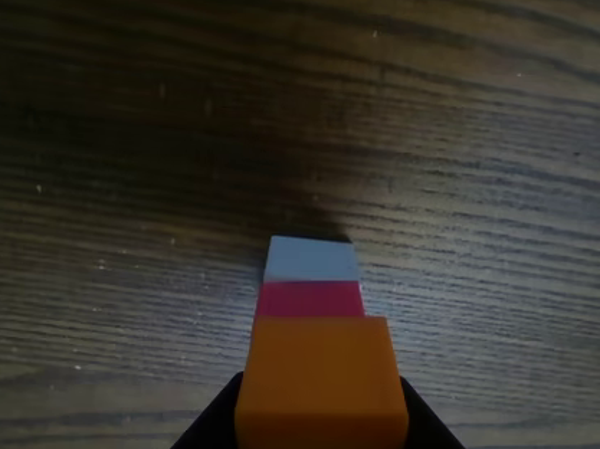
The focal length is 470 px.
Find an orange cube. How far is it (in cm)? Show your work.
Location: (321, 409)
Opposite edges: (238, 402), (403, 402)
Size in pixels = 403 - 238 = 165 px
Physical size ≈ 2.7 cm
Depth = focal length · physical size / size in pixels = 470 · 2.7 / 165 = 7.7 cm
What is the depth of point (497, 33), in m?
0.12
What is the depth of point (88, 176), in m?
0.14
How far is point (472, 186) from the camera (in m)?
0.14
